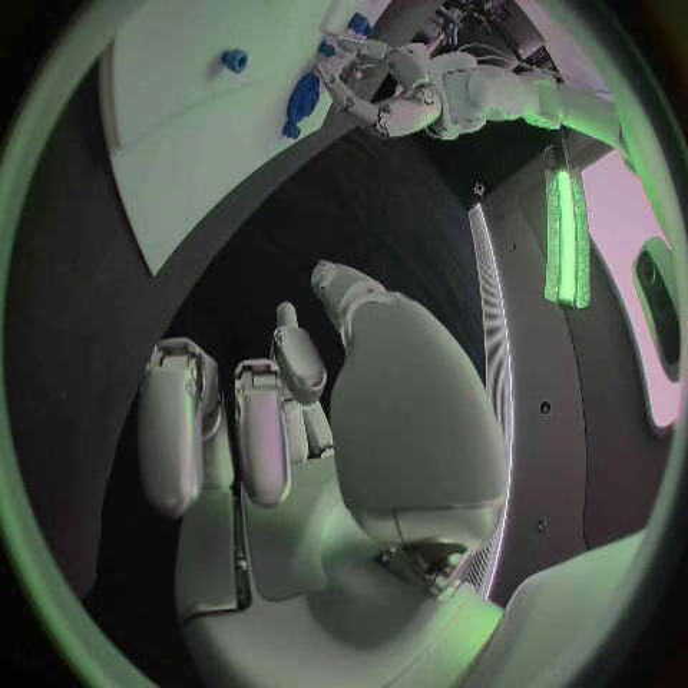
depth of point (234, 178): 18 centimeters
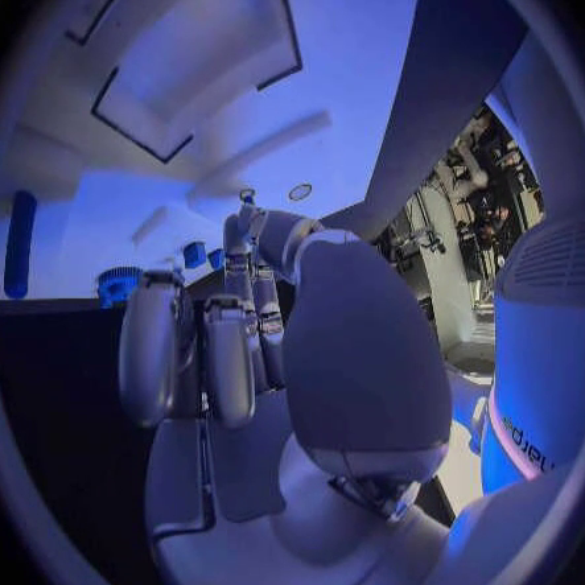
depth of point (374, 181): 19 centimeters
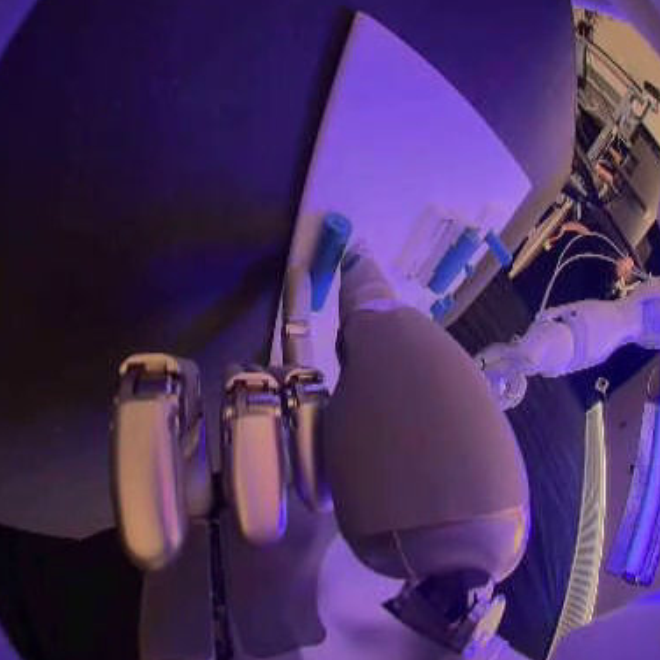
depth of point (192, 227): 9 centimeters
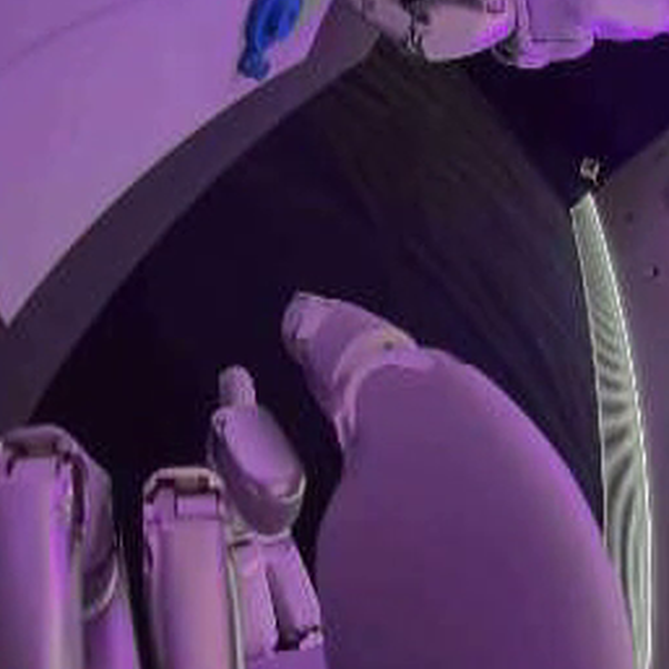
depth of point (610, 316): 201 centimeters
